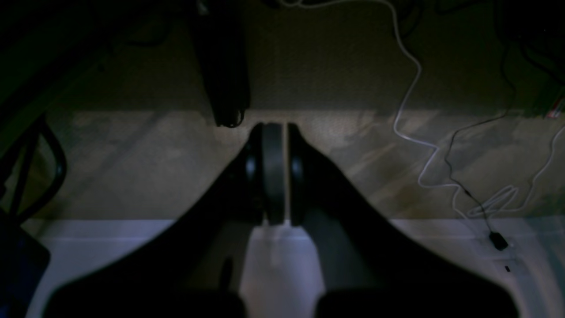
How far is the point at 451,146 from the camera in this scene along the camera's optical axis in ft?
2.864

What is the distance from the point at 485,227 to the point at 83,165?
1.763 metres

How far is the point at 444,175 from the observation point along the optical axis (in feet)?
3.190

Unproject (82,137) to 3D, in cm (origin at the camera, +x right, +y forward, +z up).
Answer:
(-67.7, 81.1, 7.4)

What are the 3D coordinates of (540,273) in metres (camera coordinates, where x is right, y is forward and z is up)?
(1.122, 1.030, -0.498)

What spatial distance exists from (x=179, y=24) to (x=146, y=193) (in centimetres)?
69.7

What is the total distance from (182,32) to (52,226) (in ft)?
3.738

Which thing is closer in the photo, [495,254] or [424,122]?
[424,122]

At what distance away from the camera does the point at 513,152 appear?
2.948ft

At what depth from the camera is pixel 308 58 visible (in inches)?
25.21

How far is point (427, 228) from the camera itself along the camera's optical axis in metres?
1.147

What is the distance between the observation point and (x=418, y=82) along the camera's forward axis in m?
0.700

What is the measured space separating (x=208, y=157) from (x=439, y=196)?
989 mm

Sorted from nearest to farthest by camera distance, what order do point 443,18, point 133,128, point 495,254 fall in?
point 443,18 < point 133,128 < point 495,254

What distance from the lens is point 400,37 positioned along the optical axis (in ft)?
2.010

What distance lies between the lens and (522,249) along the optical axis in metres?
1.090

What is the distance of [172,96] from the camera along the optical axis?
723 millimetres

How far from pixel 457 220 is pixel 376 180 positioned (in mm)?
564

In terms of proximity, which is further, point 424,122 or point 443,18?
point 424,122

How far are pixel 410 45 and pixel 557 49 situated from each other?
40.6 centimetres

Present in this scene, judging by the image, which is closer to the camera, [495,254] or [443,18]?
[443,18]

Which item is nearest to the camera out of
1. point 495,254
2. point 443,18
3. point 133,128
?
point 443,18

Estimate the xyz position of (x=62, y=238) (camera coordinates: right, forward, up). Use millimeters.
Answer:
(-991, 1075, -355)
